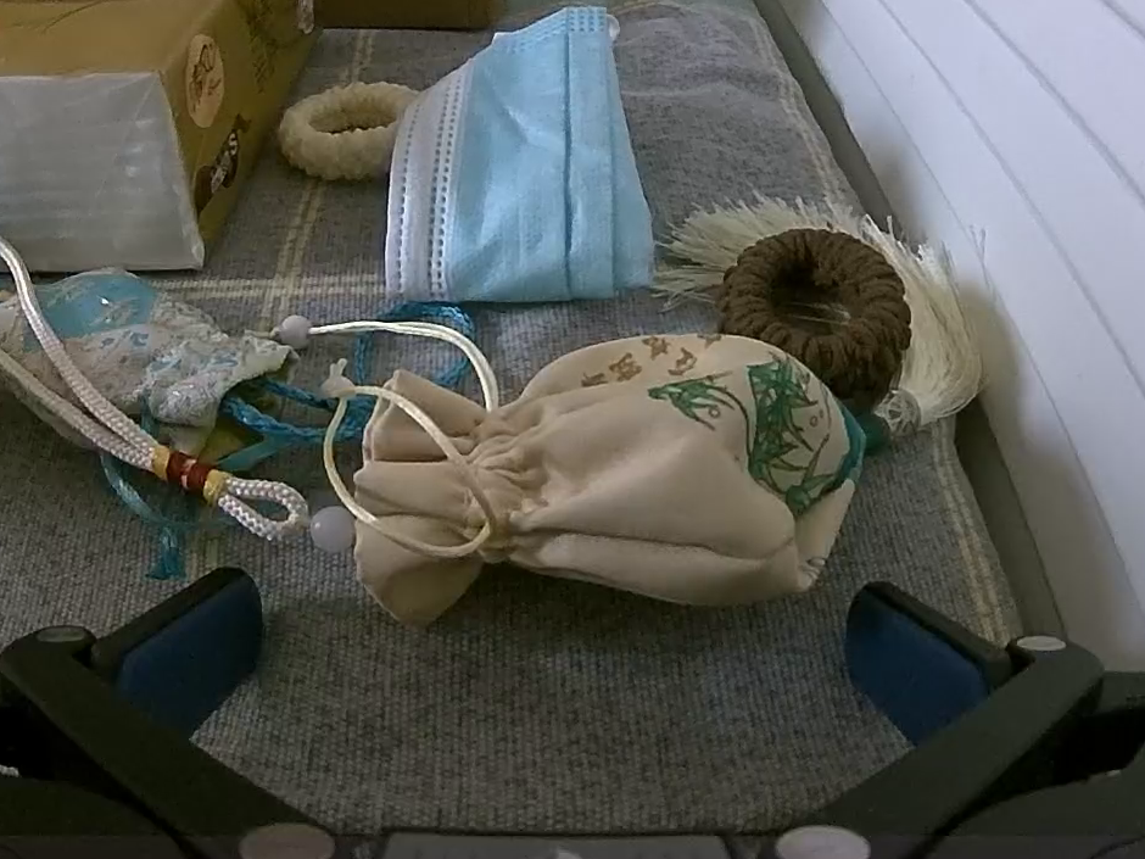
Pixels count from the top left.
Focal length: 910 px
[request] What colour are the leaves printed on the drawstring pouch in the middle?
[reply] The printed leaves are green.
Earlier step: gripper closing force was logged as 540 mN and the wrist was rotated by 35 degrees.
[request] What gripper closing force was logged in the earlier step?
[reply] 540 mN
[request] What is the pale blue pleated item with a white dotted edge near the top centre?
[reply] It is a disposable face mask.
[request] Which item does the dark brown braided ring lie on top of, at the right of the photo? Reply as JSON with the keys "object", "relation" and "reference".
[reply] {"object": "dark brown braided ring", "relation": "on", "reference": "cream tassel"}
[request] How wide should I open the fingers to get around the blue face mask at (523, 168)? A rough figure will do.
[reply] Somewhere near 6cm.
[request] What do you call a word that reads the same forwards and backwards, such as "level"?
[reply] A palindrome
